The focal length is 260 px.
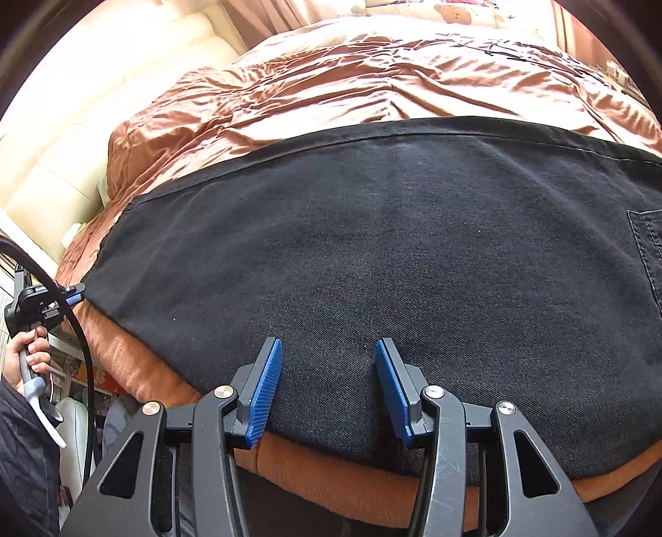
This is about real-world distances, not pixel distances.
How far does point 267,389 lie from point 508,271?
5.31 inches

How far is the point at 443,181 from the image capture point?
0.551 ft

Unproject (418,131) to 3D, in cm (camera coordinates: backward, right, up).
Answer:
(-20.4, 8.1, 13.8)

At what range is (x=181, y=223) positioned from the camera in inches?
10.53

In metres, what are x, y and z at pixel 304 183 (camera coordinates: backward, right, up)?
(-0.217, -0.022, 0.086)

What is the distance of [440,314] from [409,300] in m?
0.018

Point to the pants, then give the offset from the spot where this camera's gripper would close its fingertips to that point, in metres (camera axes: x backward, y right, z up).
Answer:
[413,256], offset (-0.015, 0.046, 0.051)

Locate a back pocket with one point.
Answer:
[650,248]

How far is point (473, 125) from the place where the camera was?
182mm

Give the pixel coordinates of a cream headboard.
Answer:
(70,135)

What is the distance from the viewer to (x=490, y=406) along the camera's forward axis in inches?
3.63

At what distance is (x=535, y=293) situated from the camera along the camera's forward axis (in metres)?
0.111

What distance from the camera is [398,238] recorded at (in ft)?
0.506

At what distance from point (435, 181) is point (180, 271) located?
22.8cm

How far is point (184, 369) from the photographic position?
0.513 feet

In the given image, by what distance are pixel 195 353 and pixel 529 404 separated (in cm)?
19.6

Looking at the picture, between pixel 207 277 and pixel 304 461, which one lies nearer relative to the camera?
pixel 304 461

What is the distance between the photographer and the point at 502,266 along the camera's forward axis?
0.125 m

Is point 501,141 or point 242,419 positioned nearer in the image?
point 242,419

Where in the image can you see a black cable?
(79, 330)

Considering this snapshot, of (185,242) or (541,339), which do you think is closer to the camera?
(541,339)
